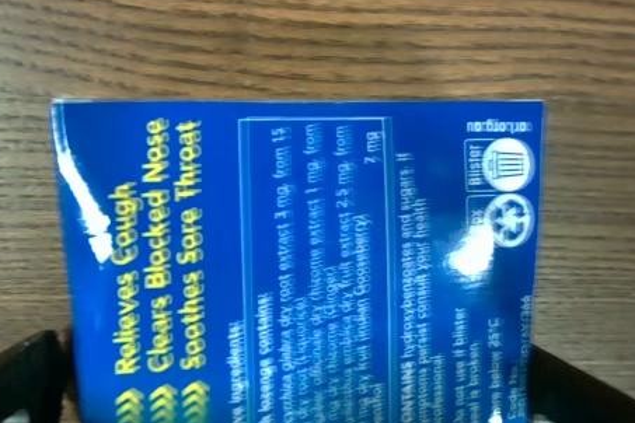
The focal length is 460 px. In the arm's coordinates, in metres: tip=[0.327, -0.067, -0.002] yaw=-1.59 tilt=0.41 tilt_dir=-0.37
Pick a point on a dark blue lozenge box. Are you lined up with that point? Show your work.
Dark blue lozenge box: at (299, 275)
Going straight down, the gripper lands at: (286, 355)
Error right in the picture ~ 0.000 m
Error up in the picture ~ 0.021 m
Picture right, in the arm's axes = (cos(yaw), sin(yaw)) = (cos(-1.59), sin(-1.59)) = (-0.019, -1.000)
Picture up, in the arm's axes = (-sin(yaw), cos(yaw)) = (1.000, -0.019)
Move = error right * picture right + error up * picture up = 0.000 * (-0.019, -1.000) + 0.021 * (1.000, -0.019) = (0.021, 0.000) m
Goal = tip + move = (0.327, -0.067) + (0.021, 0.000) = (0.348, -0.067) m
Length of the move = sqrt(0.021**2 + 0.000**2) = 0.021 m
Lined up (within 0.02 m)? 0.021 >= 0.02, so no
